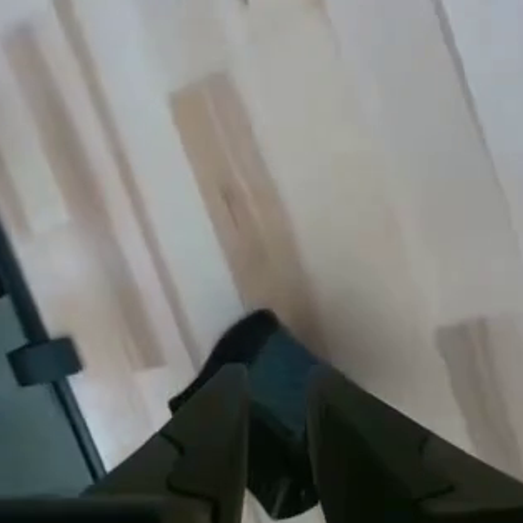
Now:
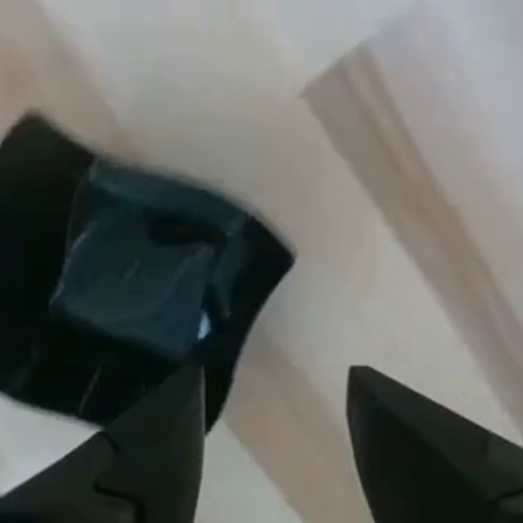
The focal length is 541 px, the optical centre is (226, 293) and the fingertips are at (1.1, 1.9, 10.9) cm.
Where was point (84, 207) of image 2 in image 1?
[264, 355]
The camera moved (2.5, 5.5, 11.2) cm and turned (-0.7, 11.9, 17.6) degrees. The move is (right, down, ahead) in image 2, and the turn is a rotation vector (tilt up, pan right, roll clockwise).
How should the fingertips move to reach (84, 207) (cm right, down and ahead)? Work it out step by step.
In image 1: (264, 355)
Lens distortion: small
Corrected for the turn = (264, 355) rotated by (0.7, -11.9, -17.6) degrees = (169, 351)
Parallax in y = 351 - 207 = 144 px
Pixels from centre = 351 - 293 = 58 px
Depth = (focal length × move down - pixels from centre × move ahead) / parallax = (541 × 5.5 - 58 × 11.2) / 144 = (2975.5 - 649.6) / 144 = 2325.9 / 144 = 16.2 cm
Right of the camera = (x - centre x) × depth / focal length = (84 - 226) × 16.2 / 541 = -4.3 cm
Down from the camera = (y - centre y) × depth / focal length = (207 - 293) × 16.2 / 541 = -2.6 cm
Offset = (right, down, depth) - fingertips = (-4.3, -2.6, 16.2) - (1.1, 1.9, 10.9) = (-5.4, -4.5, 5.3) cm
Between the fingers? no
